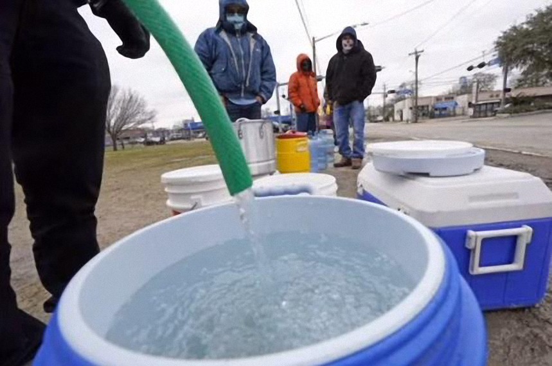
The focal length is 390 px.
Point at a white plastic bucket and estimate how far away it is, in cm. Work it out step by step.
Position in the image: (297, 184)
Edges: (253, 185), (337, 184)
Span in the image = √((337 - 253)² + (185 - 184)²) = 84 px
True span ≈ 30.6 cm
Distance from the camera = focal length · true span / span in the image = 390 · 30.6 / 84 = 142.1 cm
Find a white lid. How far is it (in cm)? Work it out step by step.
Position in the image: (432, 164)
Edges: (374, 165), (484, 160)
Span in the image = √((484 - 374)² + (165 - 160)²) = 110 px
True span ≈ 33.8 cm
Distance from the camera = focal length · true span / span in the image = 390 · 33.8 / 110 = 119.8 cm
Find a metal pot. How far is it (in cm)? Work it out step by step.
Position in the image: (257, 145)
Edges: (249, 119), (267, 174)
Span in the image = √((267 - 249)² + (174 - 119)²) = 58 px
True span ≈ 36.3 cm
Distance from the camera = focal length · true span / span in the image = 390 · 36.3 / 58 = 244.1 cm
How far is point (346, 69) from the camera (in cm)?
335.1
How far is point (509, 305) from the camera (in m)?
1.19
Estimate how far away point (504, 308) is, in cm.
119.9
